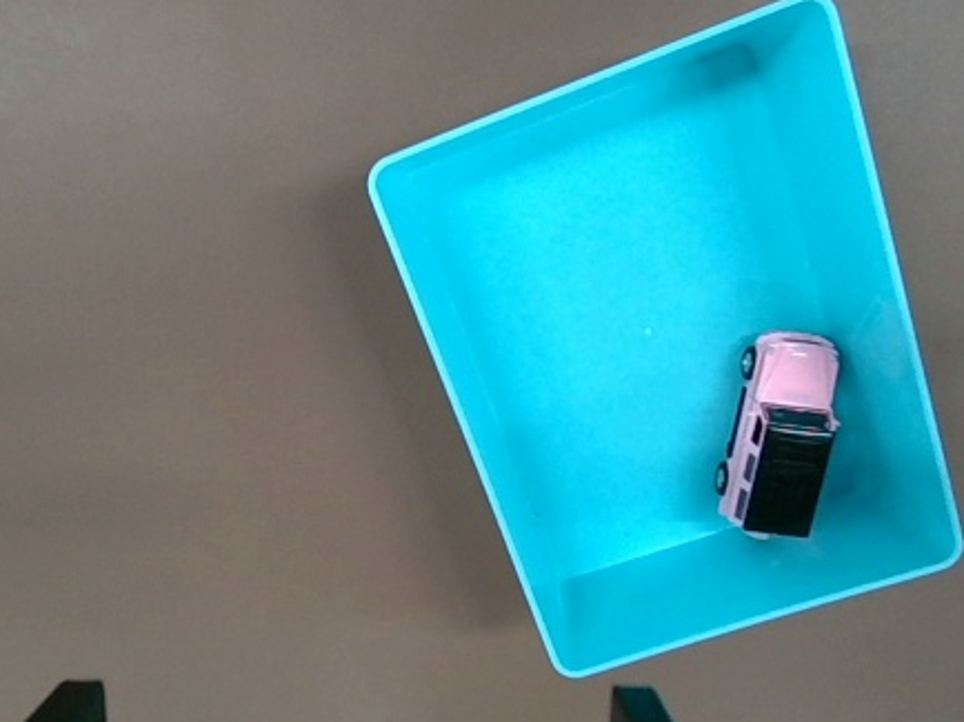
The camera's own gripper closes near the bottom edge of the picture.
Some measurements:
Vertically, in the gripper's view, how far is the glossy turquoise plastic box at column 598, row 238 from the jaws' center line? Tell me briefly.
Estimate: 11.2 cm up.
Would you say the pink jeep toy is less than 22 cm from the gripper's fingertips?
no
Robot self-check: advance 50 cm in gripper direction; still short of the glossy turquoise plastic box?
no
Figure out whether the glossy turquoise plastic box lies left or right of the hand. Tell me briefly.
The glossy turquoise plastic box? right.
